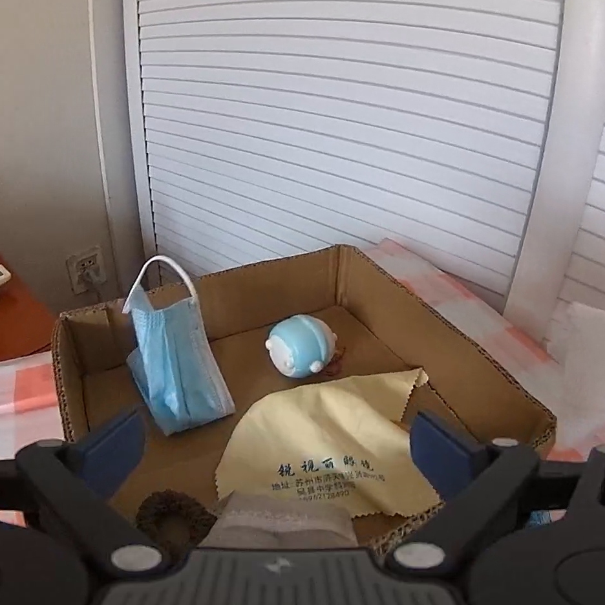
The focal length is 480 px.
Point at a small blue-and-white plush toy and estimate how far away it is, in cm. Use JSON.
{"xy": [303, 347], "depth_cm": 33.9}
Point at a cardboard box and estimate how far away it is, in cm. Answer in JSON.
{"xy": [472, 351], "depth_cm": 29.5}
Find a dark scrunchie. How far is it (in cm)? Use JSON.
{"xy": [170, 515], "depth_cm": 24.6}
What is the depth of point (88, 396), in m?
0.342
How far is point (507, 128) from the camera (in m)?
0.417
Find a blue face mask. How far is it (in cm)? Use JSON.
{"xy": [180, 366], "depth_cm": 29.7}
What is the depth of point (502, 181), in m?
0.446
